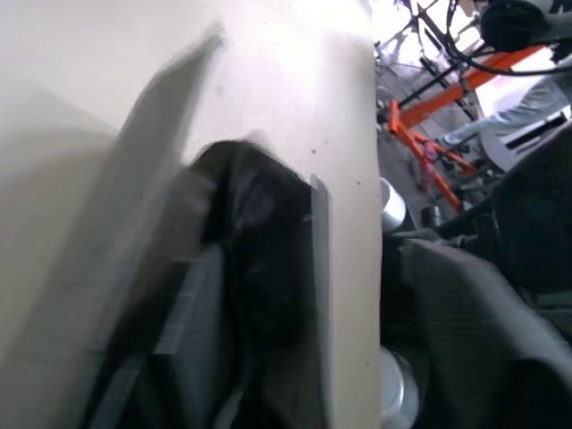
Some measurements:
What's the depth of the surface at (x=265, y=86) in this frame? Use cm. Approximately 20 centimetres.
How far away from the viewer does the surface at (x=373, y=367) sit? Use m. Approximately 0.16 metres.
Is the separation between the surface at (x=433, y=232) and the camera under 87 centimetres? Yes.
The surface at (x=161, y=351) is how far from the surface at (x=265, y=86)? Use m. Approximately 0.17 metres.
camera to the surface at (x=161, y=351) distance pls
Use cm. Approximately 6 centimetres.
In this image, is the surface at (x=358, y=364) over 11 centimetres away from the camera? Yes.
